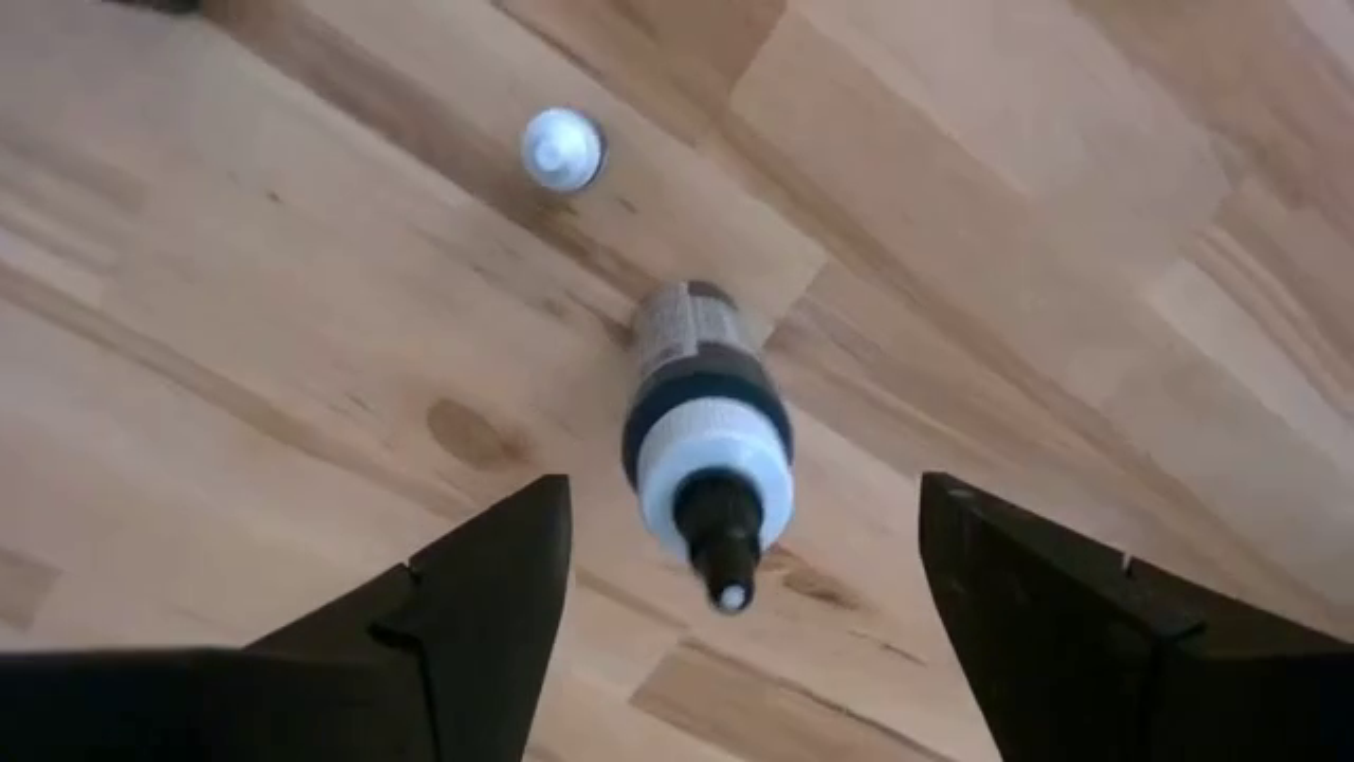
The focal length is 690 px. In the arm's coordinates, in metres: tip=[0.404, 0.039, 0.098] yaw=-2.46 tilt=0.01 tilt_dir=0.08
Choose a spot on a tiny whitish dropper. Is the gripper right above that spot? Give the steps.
Tiny whitish dropper: pixel (563, 147)
Spot straight below the gripper: (752, 484)
Error right in the picture ≈ -0.037 m
Error up in the picture ≈ 0.052 m
Picture right, in the arm's axes = (cos(yaw), sin(yaw)) = (cos(-2.46), sin(-2.46)) = (-0.777, -0.630)
Picture up, in the arm's axes = (-sin(yaw), cos(yaw)) = (0.630, -0.777)
Move = error right * picture right + error up * picture up = -0.037 * (-0.777, -0.630) + 0.052 * (0.630, -0.777) = (0.062, -0.017) m
Goal = tip + move = (0.404, 0.039) + (0.062, -0.017) = (0.466, 0.022) m
Length of the move = sqrt(0.062^2 + (-0.017)^2) = 0.064 m
Lined up (within 0.02 m)? 0.064 >= 0.02, so no
